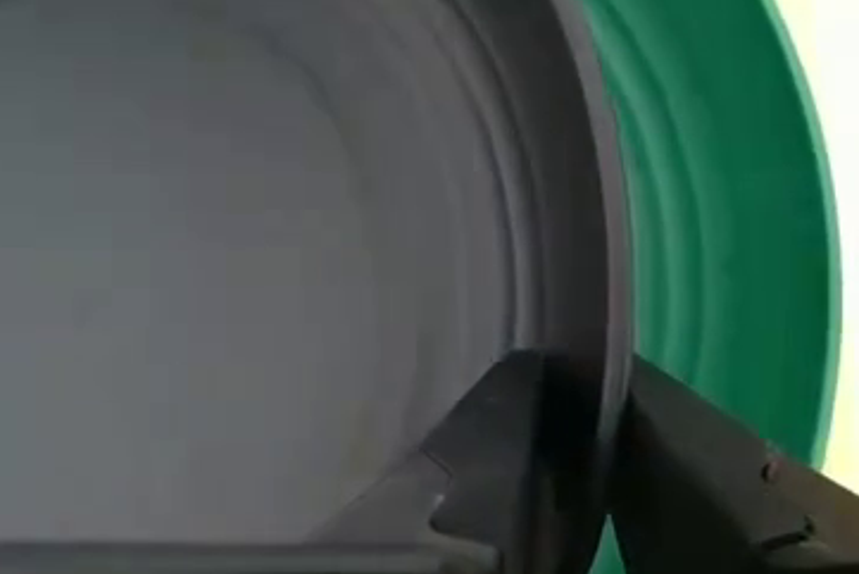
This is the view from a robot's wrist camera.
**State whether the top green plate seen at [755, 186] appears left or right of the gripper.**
right

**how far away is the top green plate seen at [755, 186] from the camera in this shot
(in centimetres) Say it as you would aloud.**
fifteen centimetres

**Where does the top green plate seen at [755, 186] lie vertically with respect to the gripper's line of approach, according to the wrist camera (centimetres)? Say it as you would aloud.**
up by two centimetres

